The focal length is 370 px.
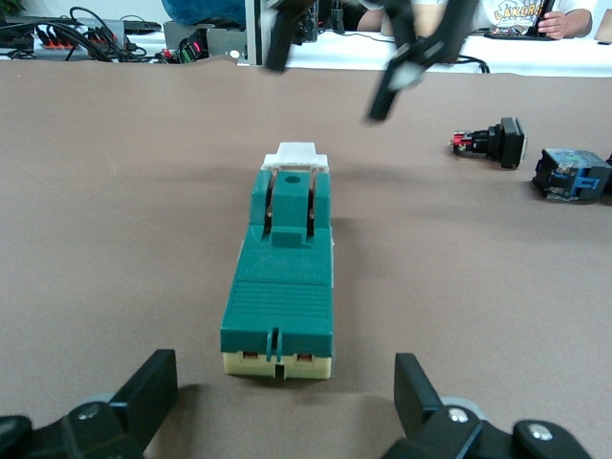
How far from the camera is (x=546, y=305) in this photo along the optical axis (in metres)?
0.195

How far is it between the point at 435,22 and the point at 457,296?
0.167 m

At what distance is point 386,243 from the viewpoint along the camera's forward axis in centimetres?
23.7

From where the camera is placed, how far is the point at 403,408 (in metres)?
0.135

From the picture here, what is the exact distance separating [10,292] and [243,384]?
0.137 metres

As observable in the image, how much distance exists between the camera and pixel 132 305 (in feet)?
0.607

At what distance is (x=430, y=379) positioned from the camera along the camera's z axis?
0.514 ft

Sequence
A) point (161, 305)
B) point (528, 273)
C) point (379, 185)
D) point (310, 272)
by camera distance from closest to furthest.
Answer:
point (310, 272) < point (161, 305) < point (528, 273) < point (379, 185)

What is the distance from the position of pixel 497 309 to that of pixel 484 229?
0.256 feet

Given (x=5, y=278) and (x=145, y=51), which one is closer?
(x=5, y=278)

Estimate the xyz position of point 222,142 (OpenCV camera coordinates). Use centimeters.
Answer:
(-8.6, -9.0, 36.6)

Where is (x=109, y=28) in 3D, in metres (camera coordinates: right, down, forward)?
(-0.415, -0.427, 0.764)

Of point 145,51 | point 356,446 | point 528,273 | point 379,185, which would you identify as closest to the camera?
point 356,446

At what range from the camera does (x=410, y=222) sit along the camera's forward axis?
0.849 ft

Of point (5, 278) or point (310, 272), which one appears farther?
point (5, 278)

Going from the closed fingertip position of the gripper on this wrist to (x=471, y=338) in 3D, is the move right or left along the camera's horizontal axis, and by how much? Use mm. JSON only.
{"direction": "right", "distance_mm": 88}

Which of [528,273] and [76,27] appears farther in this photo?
[76,27]

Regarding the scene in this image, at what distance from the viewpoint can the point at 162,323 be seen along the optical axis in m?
0.176

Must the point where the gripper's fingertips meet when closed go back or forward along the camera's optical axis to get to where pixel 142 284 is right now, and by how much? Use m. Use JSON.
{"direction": "forward", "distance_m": 0.034}

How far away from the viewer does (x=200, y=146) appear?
1.171ft

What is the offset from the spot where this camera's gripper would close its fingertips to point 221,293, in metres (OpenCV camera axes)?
(-0.036, -0.031, 0.031)

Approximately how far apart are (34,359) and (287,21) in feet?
0.847

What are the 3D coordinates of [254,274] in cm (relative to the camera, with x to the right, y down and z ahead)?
(-2.4, 1.8, 16.2)

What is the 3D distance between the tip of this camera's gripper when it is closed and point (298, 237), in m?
0.062

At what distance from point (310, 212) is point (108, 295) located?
0.370 feet

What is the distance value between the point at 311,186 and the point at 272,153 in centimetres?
16.1

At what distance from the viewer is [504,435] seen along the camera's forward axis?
0.103 meters
